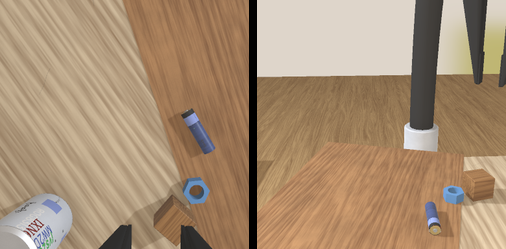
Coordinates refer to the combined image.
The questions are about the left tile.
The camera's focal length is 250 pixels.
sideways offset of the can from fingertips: left 139 mm
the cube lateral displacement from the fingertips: right 21 mm
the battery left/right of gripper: right
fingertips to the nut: 227 mm
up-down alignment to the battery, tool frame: up 54 mm
